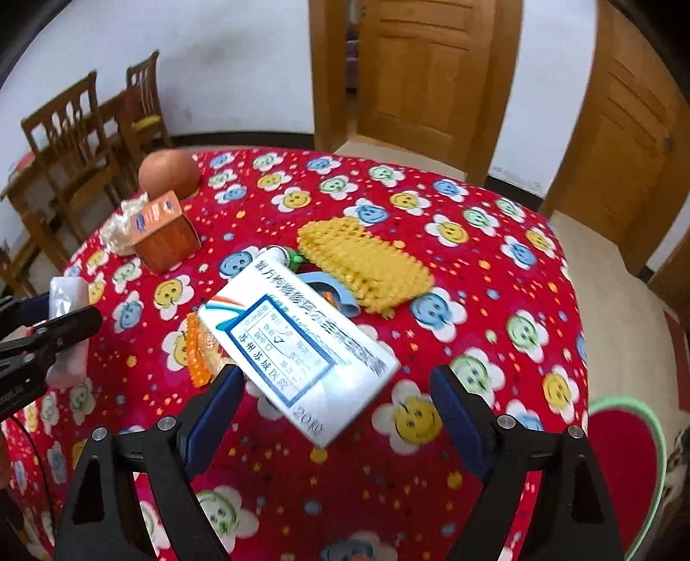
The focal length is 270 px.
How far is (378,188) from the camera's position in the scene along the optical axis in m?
0.249

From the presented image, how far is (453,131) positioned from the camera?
118.9 cm

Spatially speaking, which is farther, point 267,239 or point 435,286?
point 267,239

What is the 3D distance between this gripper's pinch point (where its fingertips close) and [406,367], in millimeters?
40

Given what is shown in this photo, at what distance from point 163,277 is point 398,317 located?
0.614ft

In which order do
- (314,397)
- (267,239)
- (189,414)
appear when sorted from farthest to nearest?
(267,239) > (314,397) > (189,414)

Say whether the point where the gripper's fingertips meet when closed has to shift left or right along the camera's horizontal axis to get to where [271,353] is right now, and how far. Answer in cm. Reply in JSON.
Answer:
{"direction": "left", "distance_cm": 3.0}

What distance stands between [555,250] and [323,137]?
1460mm

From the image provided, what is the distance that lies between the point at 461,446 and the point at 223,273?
0.603 feet

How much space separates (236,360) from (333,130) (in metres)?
1.592

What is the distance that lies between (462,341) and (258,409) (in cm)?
12.7

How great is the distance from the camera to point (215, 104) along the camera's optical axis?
132.0 cm

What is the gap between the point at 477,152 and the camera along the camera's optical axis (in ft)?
3.504

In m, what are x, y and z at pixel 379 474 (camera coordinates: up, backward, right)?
(-0.090, -0.111, 0.020)

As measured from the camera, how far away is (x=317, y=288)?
0.161 m

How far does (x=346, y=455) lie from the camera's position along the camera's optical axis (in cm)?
11.7

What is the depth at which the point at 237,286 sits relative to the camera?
0.408 feet

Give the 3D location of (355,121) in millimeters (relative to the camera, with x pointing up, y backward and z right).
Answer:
(1202, -1555, 116)

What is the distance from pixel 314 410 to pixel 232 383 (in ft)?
0.114

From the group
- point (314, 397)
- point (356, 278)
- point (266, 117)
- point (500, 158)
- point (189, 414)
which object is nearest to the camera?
point (189, 414)

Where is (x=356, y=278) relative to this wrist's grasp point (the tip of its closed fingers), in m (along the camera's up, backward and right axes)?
(0.046, -0.024, 0.009)

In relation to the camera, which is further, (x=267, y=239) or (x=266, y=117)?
(x=266, y=117)

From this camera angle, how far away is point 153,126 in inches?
41.81

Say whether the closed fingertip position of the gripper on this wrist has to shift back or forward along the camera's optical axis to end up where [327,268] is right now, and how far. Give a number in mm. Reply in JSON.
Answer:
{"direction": "forward", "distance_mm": 30}

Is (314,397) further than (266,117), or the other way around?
(266,117)

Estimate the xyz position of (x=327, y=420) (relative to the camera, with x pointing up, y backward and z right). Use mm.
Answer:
(-49, -97, -4)

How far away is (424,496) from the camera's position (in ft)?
0.335
